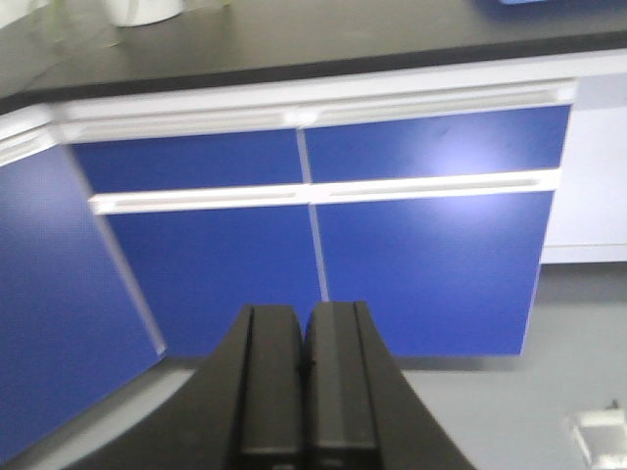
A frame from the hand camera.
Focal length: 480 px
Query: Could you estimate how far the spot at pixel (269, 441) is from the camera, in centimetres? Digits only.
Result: 7.7
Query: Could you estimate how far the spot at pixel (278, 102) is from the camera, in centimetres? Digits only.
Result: 70.1
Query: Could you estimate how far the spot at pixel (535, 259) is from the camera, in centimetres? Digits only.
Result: 85.1
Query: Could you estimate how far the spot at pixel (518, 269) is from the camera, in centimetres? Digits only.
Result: 86.7
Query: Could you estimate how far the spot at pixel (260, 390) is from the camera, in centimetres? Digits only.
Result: 8.8
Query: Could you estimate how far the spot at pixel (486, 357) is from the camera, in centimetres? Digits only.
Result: 111.6
